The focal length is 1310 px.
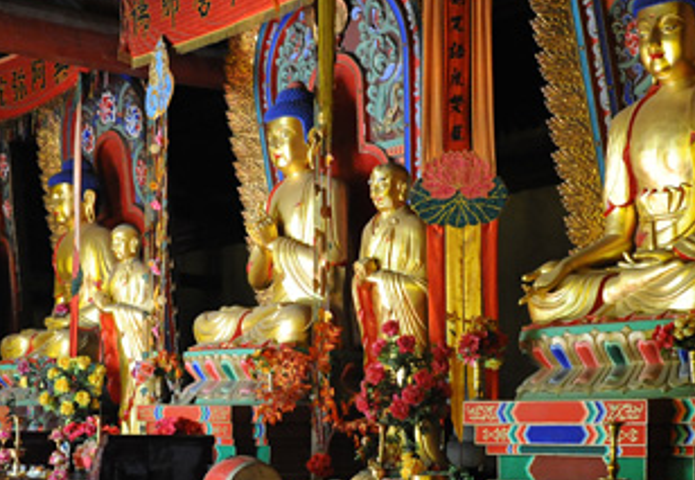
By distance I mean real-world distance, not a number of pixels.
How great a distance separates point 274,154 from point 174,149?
80.8 inches

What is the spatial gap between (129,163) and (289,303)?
3068 mm

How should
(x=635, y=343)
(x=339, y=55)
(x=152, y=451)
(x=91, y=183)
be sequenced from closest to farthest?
(x=635, y=343) → (x=152, y=451) → (x=339, y=55) → (x=91, y=183)

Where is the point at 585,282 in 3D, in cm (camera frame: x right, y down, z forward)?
(109, 20, 598)

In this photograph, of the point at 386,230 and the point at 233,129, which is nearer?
the point at 386,230

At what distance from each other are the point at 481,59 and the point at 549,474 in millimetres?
2327

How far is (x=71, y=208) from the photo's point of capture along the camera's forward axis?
10.8m

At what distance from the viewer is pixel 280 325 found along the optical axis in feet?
24.8

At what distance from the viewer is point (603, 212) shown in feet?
21.2

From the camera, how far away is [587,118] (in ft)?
21.9

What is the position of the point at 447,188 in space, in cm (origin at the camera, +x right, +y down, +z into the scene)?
(51, -26, 672)

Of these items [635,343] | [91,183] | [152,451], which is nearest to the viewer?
[635,343]

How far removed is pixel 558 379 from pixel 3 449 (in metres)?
3.89

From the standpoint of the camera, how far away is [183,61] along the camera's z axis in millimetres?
9048

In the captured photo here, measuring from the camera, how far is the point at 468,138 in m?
6.74

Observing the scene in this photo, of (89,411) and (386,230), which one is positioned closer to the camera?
(386,230)

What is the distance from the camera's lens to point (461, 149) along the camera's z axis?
6736 mm

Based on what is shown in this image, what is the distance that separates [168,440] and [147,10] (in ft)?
11.7

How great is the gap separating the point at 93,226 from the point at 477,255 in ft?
15.0

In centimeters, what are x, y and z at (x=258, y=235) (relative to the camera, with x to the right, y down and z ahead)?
(-57, -3, 840)

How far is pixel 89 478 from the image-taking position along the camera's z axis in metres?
6.75

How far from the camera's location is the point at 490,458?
6512 mm
